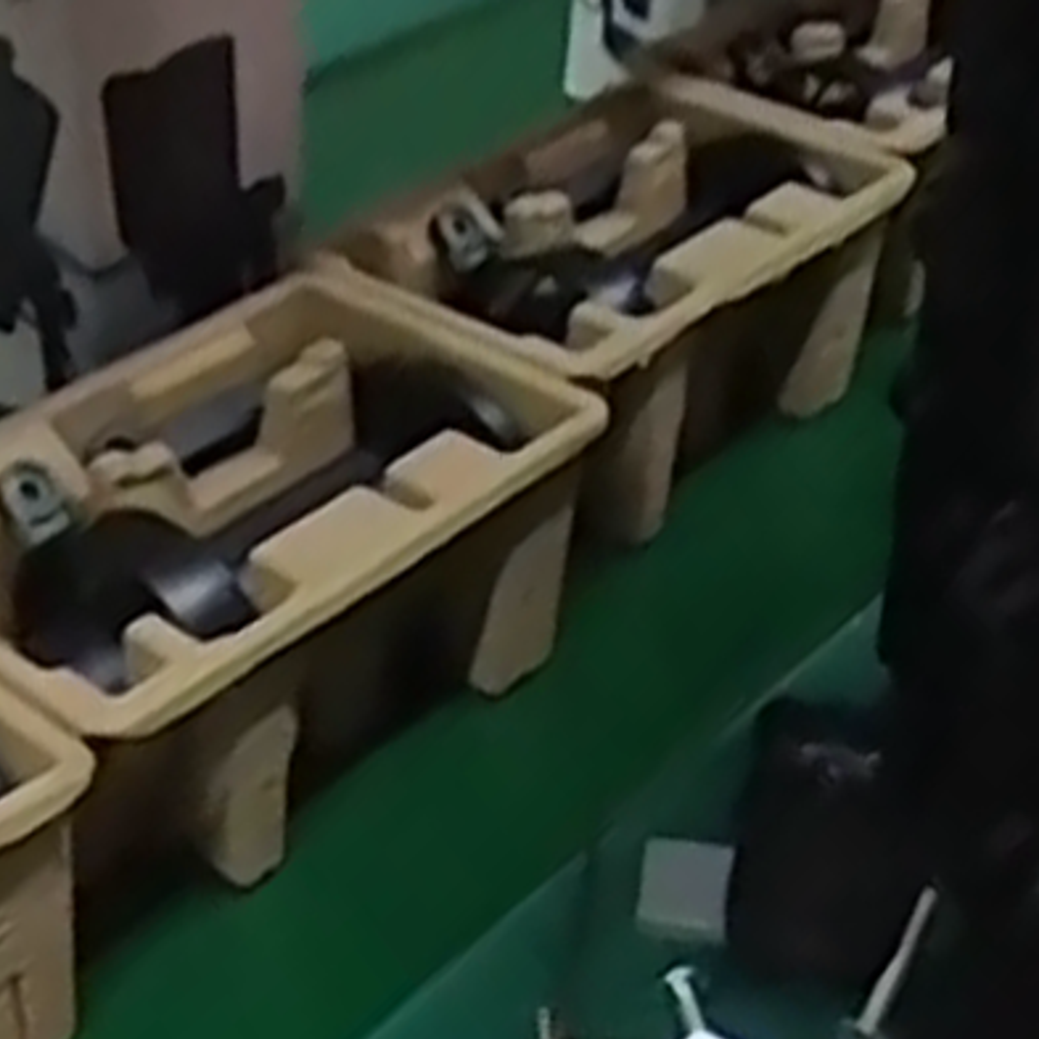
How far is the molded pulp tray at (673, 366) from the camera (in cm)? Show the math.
Edges: (912, 166), (580, 513)
Real size ≈ 19.3 cm
Size in the image = √((912 - 580)² + (513 - 166)²) = 480 px
Focal length ≈ 2080 px
Distance from the camera = focal length · real size / size in the image = 2080 · 19.3 / 480 = 83.6 cm
